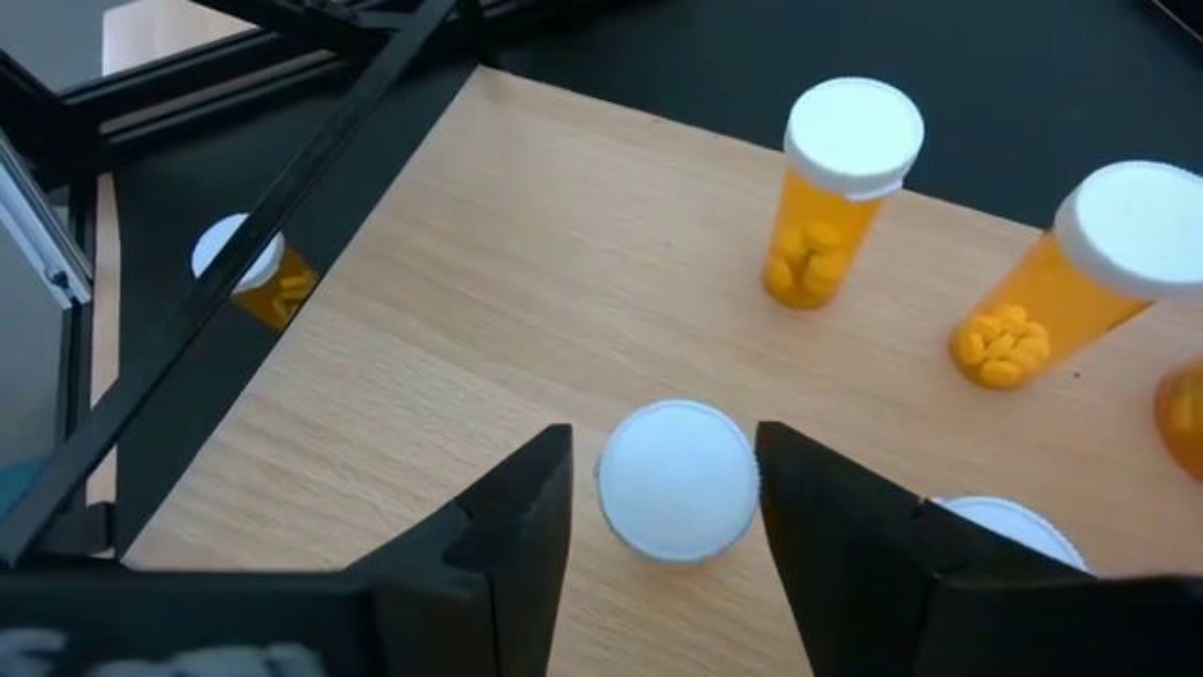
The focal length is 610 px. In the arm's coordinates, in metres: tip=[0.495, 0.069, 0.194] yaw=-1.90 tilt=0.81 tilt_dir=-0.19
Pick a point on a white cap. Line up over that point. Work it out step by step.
White cap: at (679, 476)
Spot straight below the gripper: (662, 445)
Error right in the picture ≈ 0.003 m
Error up in the picture ≈ -0.008 m
Picture right, in the arm's axes = (cos(yaw), sin(yaw)) = (cos(-1.90), sin(-1.90)) = (-0.323, -0.946)
Picture up, in the arm's axes = (-sin(yaw), cos(yaw)) = (0.946, -0.323)
Move = error right × picture right + error up × picture up = 0.003 × (-0.323, -0.946) + (-0.008) × (0.946, -0.323) = (-0.009, 0.000) m
Target = tip + move = (0.495, 0.069) + (-0.009, 0.000) = (0.486, 0.069) m
Distance to move = √((-0.009)² + 0.000²) = 0.009 m
Lined up to begin with (within 0.02 m)? 0.009 < 0.02, so yes
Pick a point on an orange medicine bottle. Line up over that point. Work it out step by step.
Orange medicine bottle: at (854, 128)
Spot straight below the gripper: (662, 445)
Error right in the picture ≈ 0.041 m
Error up in the picture ≈ 0.062 m
Picture right, in the arm's axes = (cos(yaw), sin(yaw)) = (cos(-1.90), sin(-1.90)) = (-0.323, -0.946)
Picture up, in the arm's axes = (-sin(yaw), cos(yaw)) = (0.946, -0.323)
Move = error right × picture right + error up × picture up = 0.041 × (-0.323, -0.946) + 0.062 × (0.946, -0.323) = (0.045, -0.059) m
Target = tip + move = (0.495, 0.069) + (0.045, -0.059) = (0.540, 0.010) m
Distance to move = √(0.045² + (-0.059)²) = 0.074 m
Lined up to begin with (within 0.02 m)? 0.074 ≥ 0.02, so no
